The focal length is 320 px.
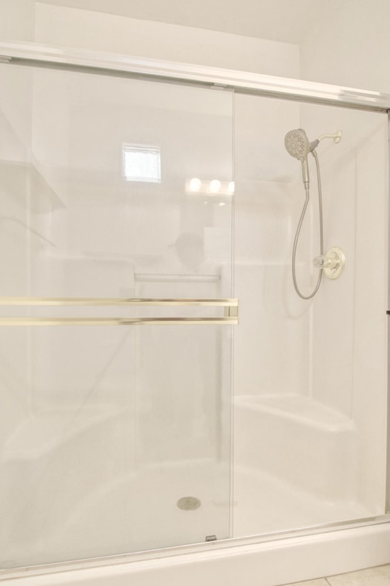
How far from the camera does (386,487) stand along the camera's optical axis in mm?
1184

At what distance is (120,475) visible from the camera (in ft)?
3.35

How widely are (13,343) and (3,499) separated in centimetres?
46

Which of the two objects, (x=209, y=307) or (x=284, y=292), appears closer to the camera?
(x=209, y=307)

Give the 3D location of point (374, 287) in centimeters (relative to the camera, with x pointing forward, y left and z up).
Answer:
(129, -70, 2)

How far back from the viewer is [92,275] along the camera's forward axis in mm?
1013

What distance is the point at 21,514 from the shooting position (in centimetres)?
95

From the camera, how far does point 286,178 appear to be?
1.58m

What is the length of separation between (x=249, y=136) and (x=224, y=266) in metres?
0.75

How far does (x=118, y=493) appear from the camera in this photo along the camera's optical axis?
1015 mm

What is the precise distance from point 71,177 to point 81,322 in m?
0.46

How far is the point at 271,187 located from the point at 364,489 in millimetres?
1356

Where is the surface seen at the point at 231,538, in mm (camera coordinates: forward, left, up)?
(1036, -118, -796)

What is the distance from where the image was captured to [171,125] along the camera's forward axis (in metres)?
1.07

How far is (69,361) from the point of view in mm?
1011

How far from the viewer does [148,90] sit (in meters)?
1.06

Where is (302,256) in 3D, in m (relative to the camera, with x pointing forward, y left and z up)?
(1.41, -0.46, 0.15)

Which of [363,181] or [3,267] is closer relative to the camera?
[3,267]

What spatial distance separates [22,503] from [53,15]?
219 centimetres

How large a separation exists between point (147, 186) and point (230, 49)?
1396mm

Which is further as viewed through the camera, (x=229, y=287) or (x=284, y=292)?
(x=284, y=292)
